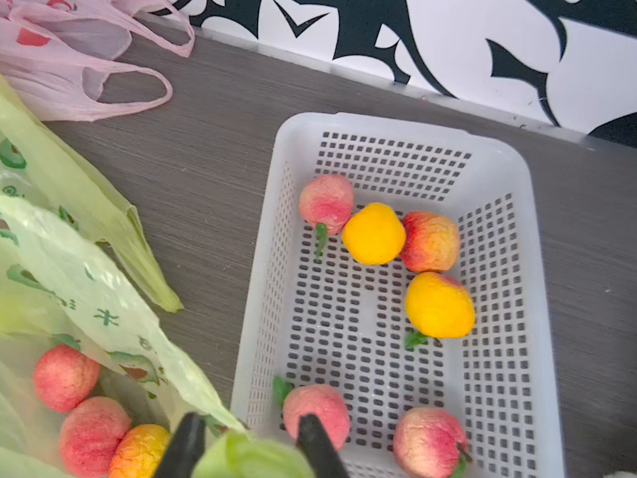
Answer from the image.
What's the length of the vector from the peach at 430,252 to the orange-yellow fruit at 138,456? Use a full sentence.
The distance from the peach at 430,252 to the orange-yellow fruit at 138,456 is 0.327 m.
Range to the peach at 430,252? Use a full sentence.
As far as I can tell, the peach at 430,252 is 0.409 m from the camera.
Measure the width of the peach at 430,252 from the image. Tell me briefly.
The peach at 430,252 measures 0.056 m across.
